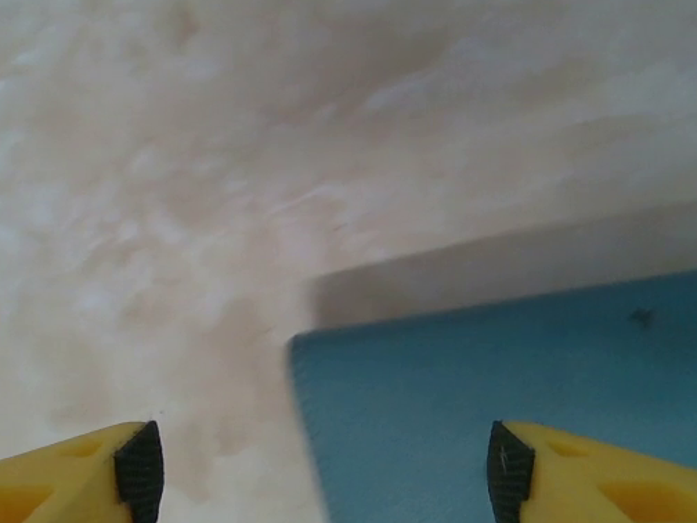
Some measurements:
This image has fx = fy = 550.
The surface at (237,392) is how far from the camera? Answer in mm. That's 164 mm.
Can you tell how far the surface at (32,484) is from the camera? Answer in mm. 69 mm.
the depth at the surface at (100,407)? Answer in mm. I'd say 180 mm.
